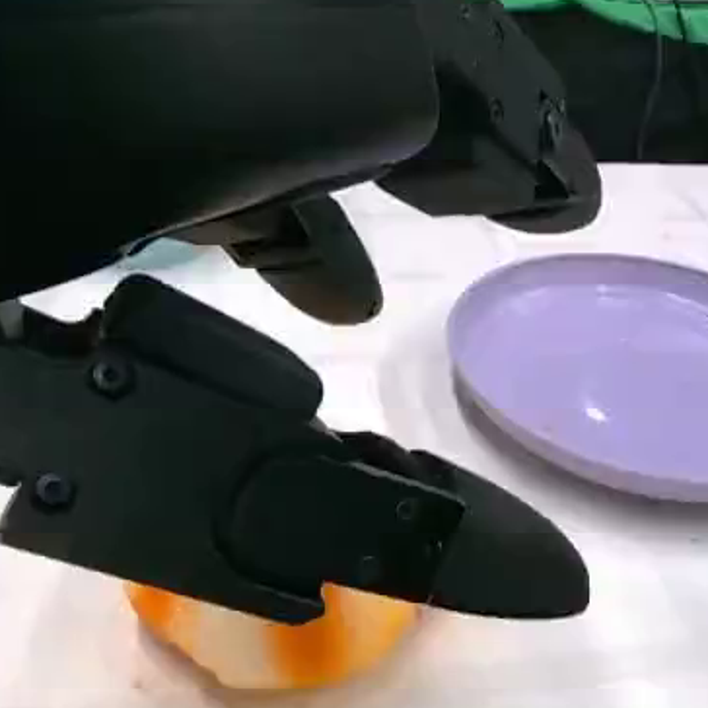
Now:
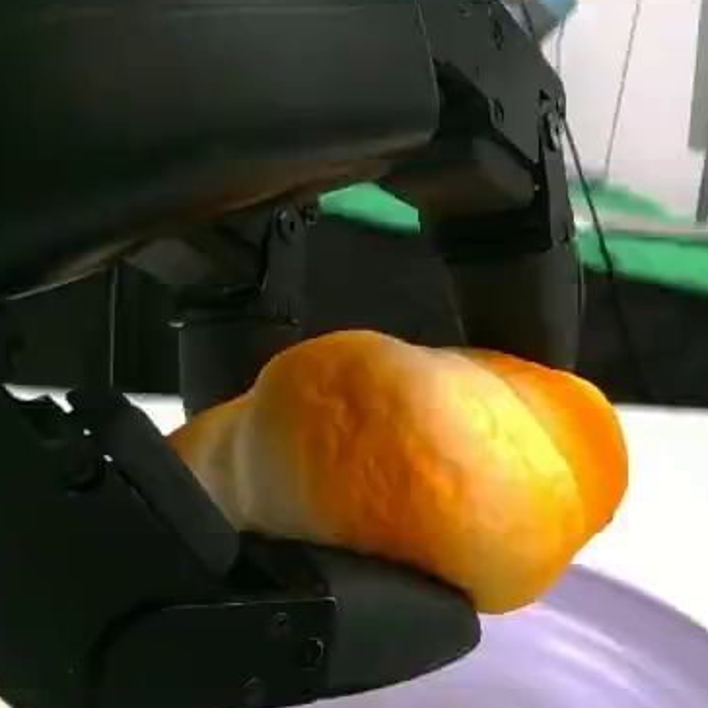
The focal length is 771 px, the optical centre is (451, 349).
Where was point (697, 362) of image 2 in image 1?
out of view
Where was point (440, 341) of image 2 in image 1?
hidden
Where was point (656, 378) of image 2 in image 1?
out of view
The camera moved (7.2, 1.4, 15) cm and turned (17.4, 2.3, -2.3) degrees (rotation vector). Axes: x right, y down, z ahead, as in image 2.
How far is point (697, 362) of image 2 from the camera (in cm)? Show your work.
Match in image 1: out of view, so can't triangulate
Depth ≈ 81.9 cm
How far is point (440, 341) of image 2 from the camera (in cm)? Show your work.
Match in image 1: hidden, so can't triangulate
Depth ≈ 76.7 cm
